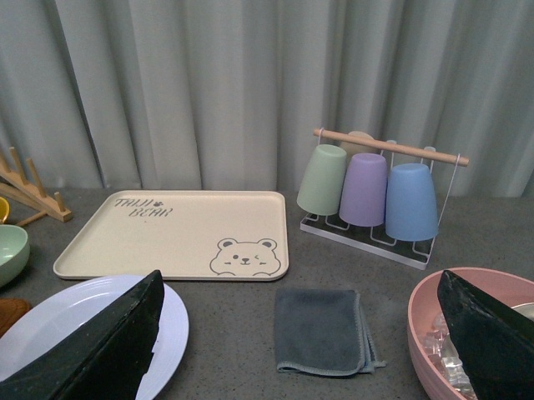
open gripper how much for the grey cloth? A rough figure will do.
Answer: 12 cm
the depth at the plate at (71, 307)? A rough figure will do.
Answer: 44 cm
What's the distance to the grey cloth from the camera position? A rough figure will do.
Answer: 42 cm
